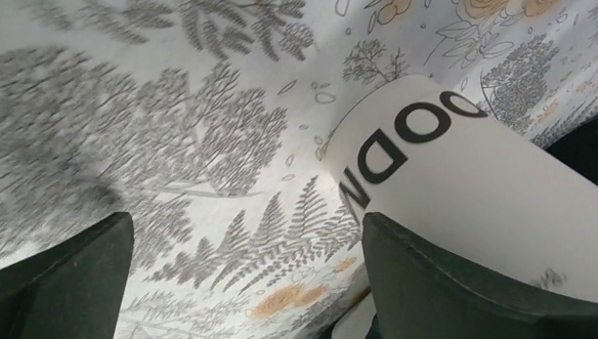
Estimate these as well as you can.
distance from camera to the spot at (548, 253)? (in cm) 13.0 centimeters
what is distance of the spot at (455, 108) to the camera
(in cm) 17.0 centimeters
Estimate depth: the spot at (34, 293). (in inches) 3.1 inches
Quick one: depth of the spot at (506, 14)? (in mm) 191 millimeters
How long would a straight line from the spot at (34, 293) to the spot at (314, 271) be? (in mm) 239 millimeters
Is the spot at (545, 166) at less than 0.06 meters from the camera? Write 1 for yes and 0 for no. 0
